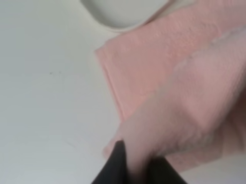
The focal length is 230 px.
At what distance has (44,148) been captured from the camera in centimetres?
20.9

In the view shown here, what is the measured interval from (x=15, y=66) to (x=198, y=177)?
0.191 meters

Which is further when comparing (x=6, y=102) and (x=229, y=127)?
(x=6, y=102)

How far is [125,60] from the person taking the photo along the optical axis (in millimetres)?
205

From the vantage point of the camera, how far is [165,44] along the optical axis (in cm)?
19.8

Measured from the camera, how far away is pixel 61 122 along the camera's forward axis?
0.210m

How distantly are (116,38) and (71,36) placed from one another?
0.044 metres

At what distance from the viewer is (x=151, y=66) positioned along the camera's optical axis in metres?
0.198

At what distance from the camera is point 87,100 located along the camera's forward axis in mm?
207

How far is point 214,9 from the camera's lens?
192mm

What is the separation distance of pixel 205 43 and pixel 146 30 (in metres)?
0.050

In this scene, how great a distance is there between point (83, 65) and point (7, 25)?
0.095m

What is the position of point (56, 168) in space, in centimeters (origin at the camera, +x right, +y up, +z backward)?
(-5.7, -6.7, -20.4)

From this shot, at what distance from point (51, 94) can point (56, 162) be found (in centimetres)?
6.0

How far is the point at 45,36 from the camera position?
0.227 metres

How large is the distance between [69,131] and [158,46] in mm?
107

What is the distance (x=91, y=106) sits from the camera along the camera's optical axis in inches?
8.07

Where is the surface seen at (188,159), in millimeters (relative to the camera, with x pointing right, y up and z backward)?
(50, -52, -178)

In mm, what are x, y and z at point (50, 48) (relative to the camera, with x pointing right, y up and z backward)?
(-68, 40, -223)
